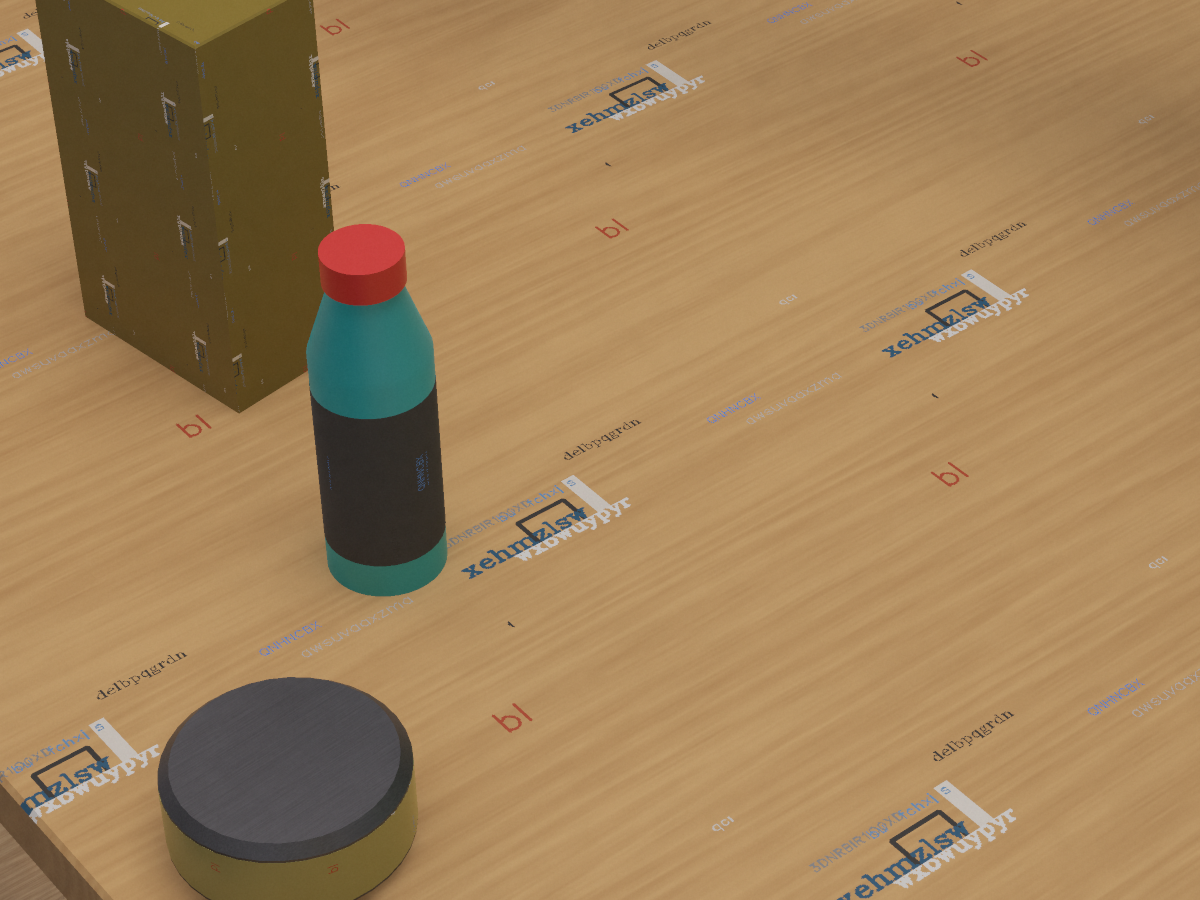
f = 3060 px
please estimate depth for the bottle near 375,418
107.0 cm
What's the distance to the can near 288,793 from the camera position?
100.0 cm
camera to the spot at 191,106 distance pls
112.0 cm
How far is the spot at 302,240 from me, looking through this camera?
119.0 cm
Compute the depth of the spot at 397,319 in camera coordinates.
105.8 cm
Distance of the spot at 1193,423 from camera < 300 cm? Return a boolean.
True
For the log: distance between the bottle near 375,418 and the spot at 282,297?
14.2 cm
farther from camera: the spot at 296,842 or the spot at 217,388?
The spot at 217,388
